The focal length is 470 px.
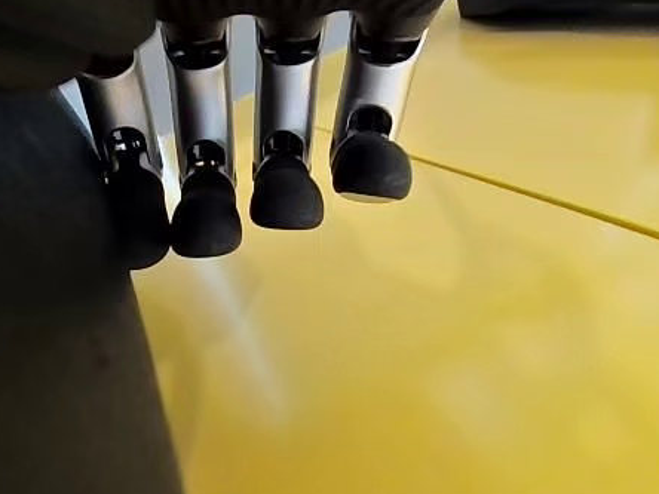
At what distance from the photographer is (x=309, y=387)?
0.464 feet

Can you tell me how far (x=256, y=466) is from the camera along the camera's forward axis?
0.410 feet

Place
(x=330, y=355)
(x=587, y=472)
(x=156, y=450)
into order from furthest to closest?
(x=330, y=355)
(x=587, y=472)
(x=156, y=450)

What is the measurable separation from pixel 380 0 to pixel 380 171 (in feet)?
0.122

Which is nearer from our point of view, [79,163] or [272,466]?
[79,163]

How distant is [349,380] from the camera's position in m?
0.140

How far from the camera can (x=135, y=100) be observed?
0.097 metres

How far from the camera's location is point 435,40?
405mm

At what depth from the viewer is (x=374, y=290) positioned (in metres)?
0.167

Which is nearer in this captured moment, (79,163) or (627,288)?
(79,163)

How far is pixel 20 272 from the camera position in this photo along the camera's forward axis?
5.9 cm

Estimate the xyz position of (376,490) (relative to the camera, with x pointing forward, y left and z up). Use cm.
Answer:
(11.4, -1.0, -5.6)

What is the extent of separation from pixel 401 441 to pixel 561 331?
0.172 ft

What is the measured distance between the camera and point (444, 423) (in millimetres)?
124

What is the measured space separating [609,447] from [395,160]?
76 millimetres

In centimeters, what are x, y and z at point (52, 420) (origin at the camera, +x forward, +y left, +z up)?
(5.6, 3.5, -2.2)

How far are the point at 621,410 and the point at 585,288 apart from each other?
0.039 meters

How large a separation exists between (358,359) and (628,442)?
0.209ft

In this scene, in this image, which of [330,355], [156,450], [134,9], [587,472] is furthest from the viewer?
[330,355]

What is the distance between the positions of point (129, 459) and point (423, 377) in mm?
87

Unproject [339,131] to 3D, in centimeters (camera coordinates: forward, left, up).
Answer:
(12.0, -0.2, 2.9)

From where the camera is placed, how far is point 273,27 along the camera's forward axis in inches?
3.52
